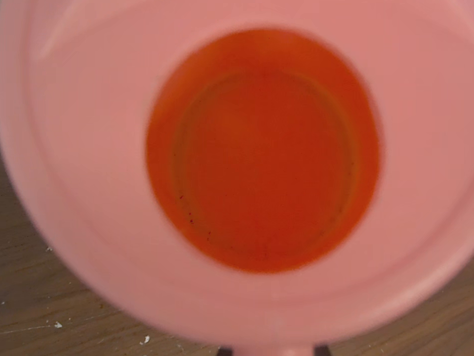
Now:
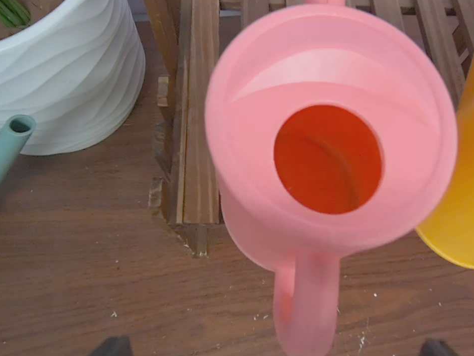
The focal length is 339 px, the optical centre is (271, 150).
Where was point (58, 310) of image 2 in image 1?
out of view
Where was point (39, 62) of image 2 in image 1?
out of view
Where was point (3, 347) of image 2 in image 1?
out of view
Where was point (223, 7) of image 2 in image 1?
out of view
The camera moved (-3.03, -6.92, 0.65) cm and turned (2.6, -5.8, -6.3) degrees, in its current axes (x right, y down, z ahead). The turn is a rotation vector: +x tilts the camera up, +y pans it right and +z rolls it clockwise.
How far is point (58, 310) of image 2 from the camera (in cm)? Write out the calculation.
Match in image 1: out of view, so can't triangulate
Depth by eye ≈ 32.2 cm
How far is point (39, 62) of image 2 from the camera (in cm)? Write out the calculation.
Match in image 1: out of view, so can't triangulate
Depth by eye ≈ 26.5 cm
